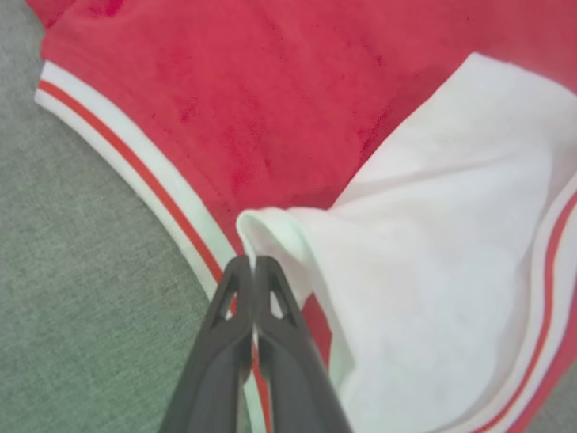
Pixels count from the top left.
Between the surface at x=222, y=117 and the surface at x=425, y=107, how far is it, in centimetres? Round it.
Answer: 8
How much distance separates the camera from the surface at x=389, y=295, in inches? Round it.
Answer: 5
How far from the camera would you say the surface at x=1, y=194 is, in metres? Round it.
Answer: 0.13
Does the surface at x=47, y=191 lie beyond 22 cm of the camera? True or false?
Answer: false
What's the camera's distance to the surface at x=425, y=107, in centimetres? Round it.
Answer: 16
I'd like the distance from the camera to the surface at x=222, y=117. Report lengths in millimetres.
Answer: 148
